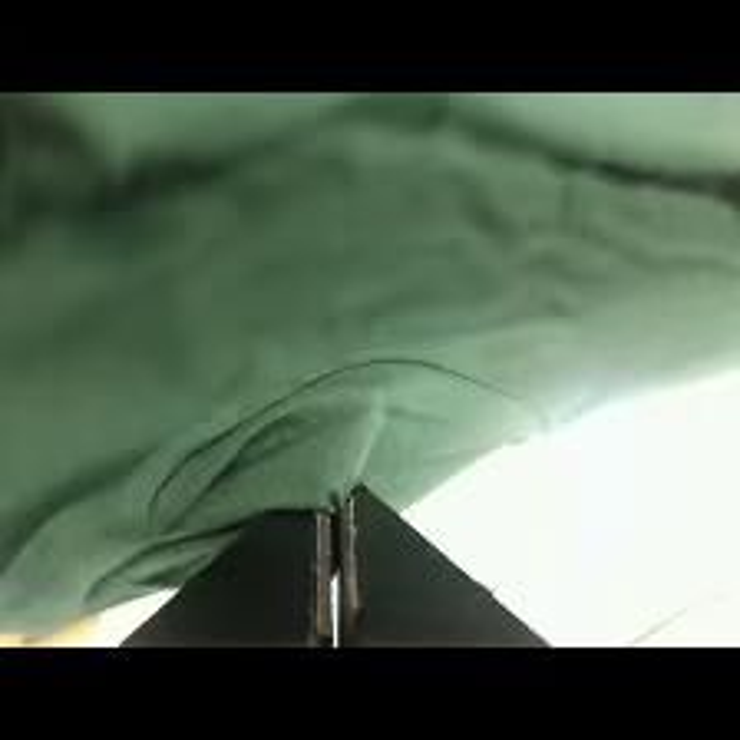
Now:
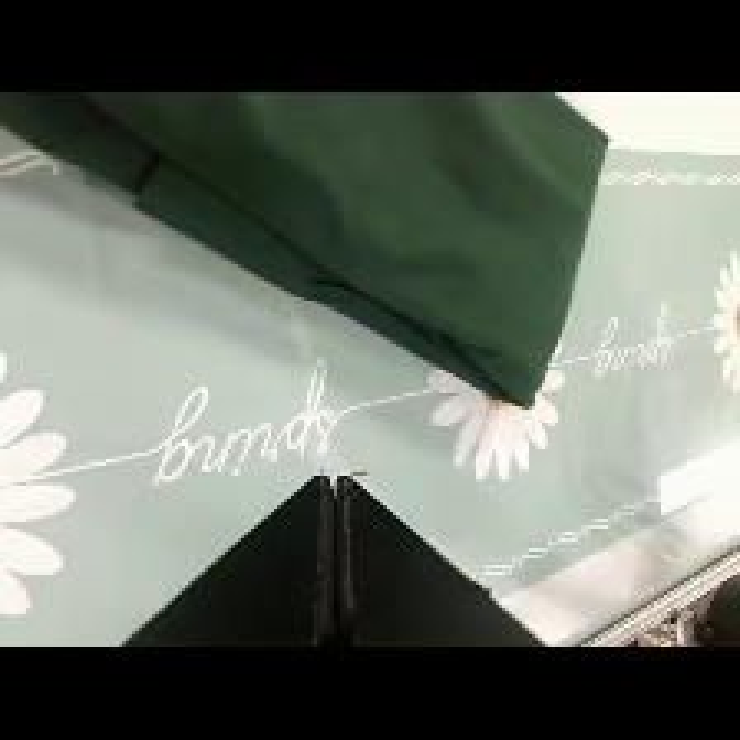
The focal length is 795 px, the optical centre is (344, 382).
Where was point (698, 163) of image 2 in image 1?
out of view
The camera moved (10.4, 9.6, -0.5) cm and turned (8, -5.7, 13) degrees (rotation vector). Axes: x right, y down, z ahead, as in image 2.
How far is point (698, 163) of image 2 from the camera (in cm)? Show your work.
Match in image 1: out of view, so can't triangulate
Estimated depth ≈ 59.1 cm
